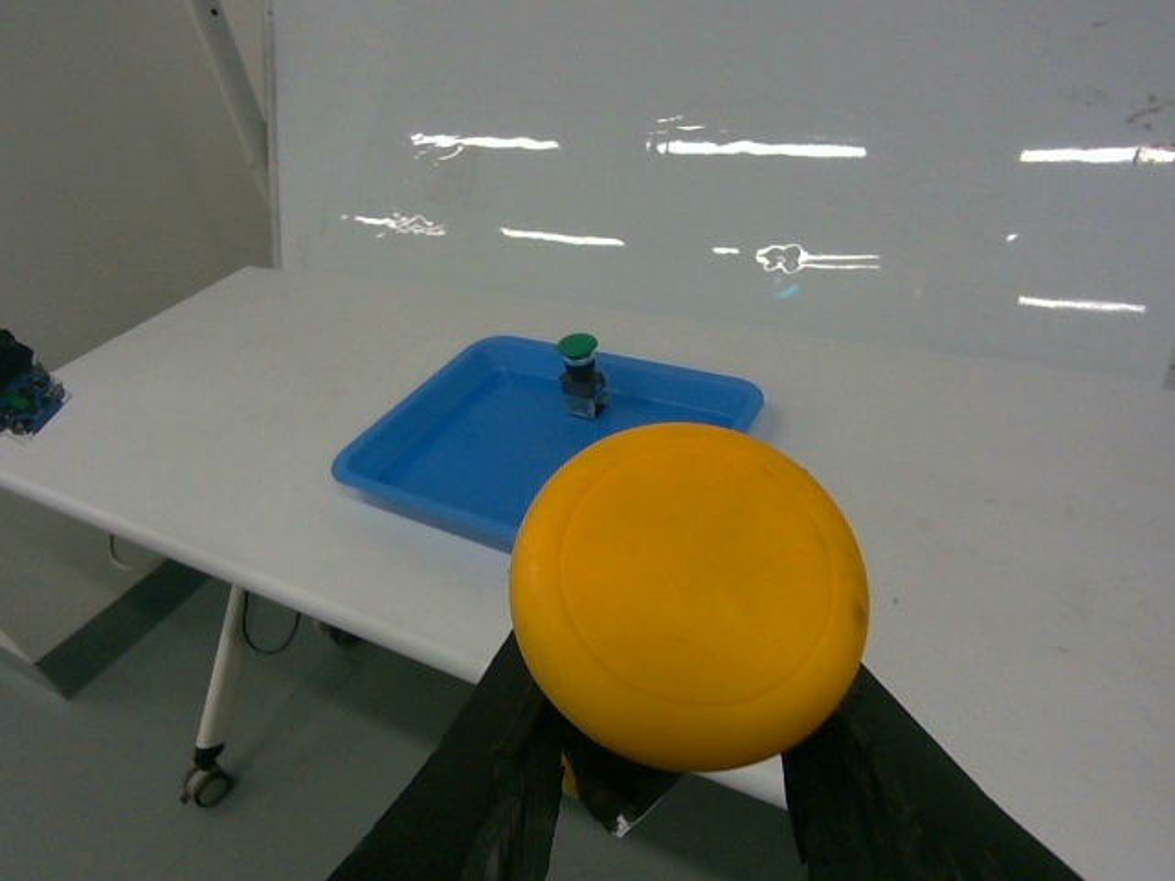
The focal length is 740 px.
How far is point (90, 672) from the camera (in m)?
1.441
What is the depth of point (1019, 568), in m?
0.516
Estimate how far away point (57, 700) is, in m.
1.409
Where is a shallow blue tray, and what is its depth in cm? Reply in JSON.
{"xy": [459, 459], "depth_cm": 68.0}
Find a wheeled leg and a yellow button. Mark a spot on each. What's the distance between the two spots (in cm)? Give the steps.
Wheeled leg: at (206, 784), depth ≈ 119.6 cm
Yellow button: at (691, 595), depth ≈ 7.3 cm
Gap across the image ≈ 84.0 cm
Depth gap = 119.6 - 7.3 = 112.3 cm
Total distance = √(gap across the image² + depth gap²) = √(84.0² + 112.3²) = 140.2 cm
